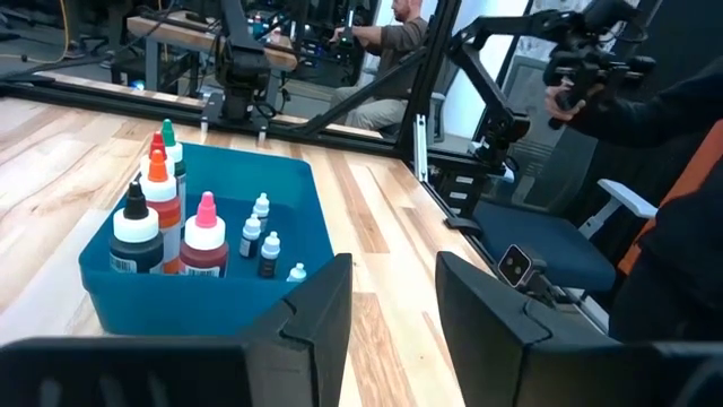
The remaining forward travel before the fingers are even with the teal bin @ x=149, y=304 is 13.0 centimeters.
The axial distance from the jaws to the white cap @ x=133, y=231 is 13.4 centimeters.
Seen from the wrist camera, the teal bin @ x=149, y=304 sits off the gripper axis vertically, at 10.4 centimeters down.
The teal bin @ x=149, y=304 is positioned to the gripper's left.
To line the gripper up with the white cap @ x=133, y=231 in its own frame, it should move 17.0 centimeters left and 4.6 centimeters down.
